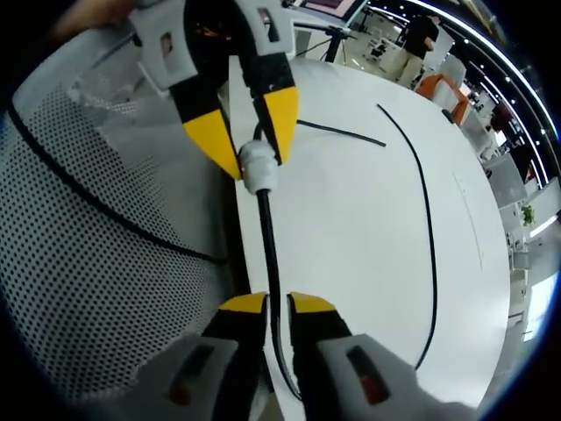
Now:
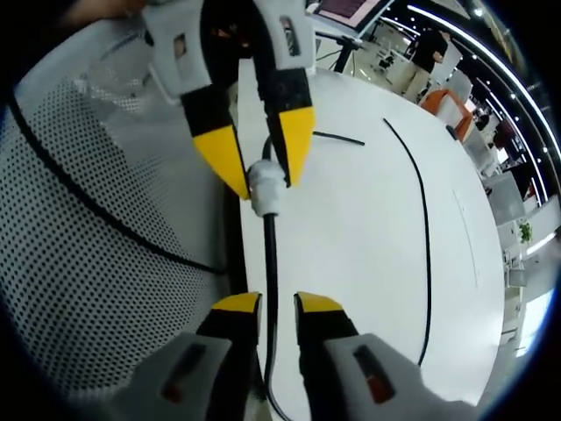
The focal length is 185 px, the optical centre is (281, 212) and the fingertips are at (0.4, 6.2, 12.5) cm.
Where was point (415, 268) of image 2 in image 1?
[418, 254]
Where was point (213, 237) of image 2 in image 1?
[211, 229]
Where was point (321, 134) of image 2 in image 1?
[315, 126]
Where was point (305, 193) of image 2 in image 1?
[300, 181]
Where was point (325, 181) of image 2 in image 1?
[321, 171]
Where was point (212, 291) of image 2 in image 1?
[215, 281]
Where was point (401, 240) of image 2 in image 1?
[403, 225]
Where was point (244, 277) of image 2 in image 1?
[244, 267]
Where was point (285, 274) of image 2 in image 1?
[285, 263]
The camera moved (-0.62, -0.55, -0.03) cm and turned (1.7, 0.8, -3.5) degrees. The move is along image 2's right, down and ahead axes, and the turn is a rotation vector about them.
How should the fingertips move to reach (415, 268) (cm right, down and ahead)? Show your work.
Same point in image 1: (418, 254)
Lens distortion: too large to triangulate
Depth: about 22.9 cm
Right of the camera: about 21.6 cm
Down from the camera: about 9.1 cm
From the fingertips = (right, down, depth) - fingertips = (21.6, 9.1, 22.9) - (0.4, 6.2, 12.5) = (21.2, 2.9, 10.4) cm
Between the fingers? no
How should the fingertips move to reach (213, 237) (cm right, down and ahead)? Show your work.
Same point in image 1: (211, 229)
Lens distortion: small
With the camera's turn undone = (211, 229) rotated by (-1.7, -0.8, 3.5) degrees = (207, 230)
Parallax in y = 230 - 237 = -7 px, too small to triangulate
Depth: about 19.8 cm
Right of the camera: about -7.7 cm
Down from the camera: about 2.8 cm
From the fingertips = (right, down, depth) - fingertips = (-7.7, 2.8, 19.8) - (0.4, 6.2, 12.5) = (-8.1, -3.4, 7.3) cm
Between the fingers? no
